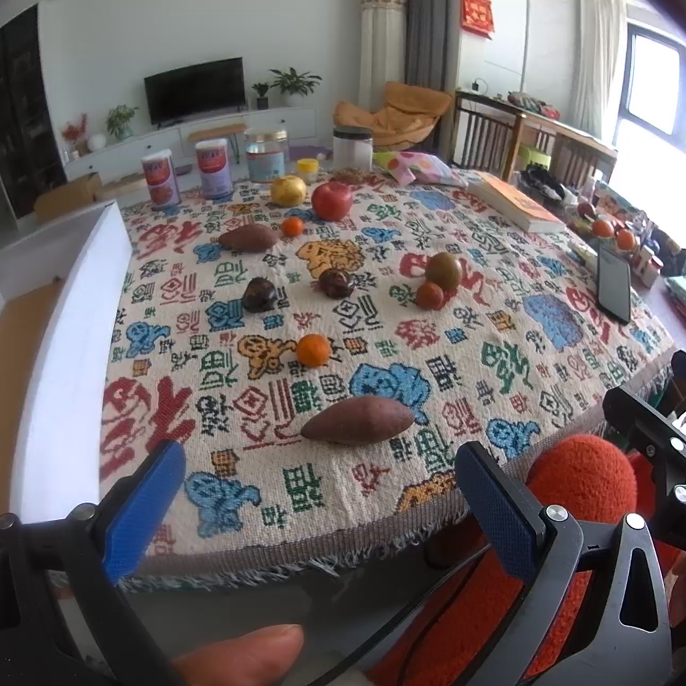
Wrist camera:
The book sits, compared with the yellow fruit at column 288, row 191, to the right in the photo.
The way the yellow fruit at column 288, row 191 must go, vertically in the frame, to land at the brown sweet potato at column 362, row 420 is down.
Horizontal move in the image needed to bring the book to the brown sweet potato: left.
